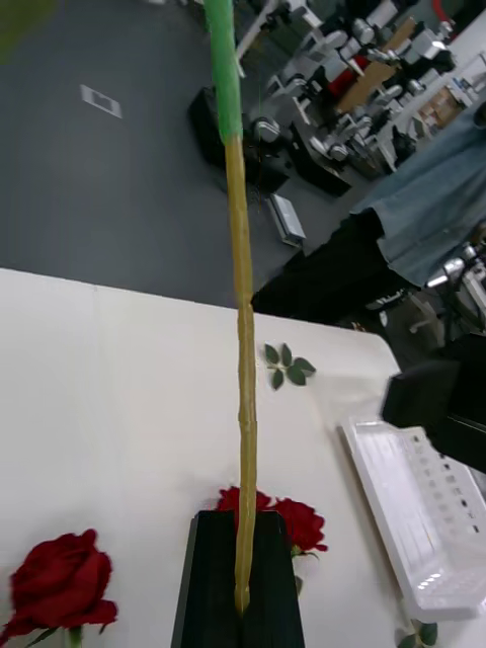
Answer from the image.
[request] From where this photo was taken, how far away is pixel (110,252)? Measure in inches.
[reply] 66.3 inches
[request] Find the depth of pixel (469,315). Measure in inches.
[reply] 131.3 inches
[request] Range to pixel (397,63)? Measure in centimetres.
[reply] 346.5 centimetres
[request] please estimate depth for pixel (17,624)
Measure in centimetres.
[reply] 31.8 centimetres
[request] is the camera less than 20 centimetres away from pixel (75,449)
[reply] no
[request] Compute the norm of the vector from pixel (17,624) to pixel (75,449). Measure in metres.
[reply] 0.167 metres
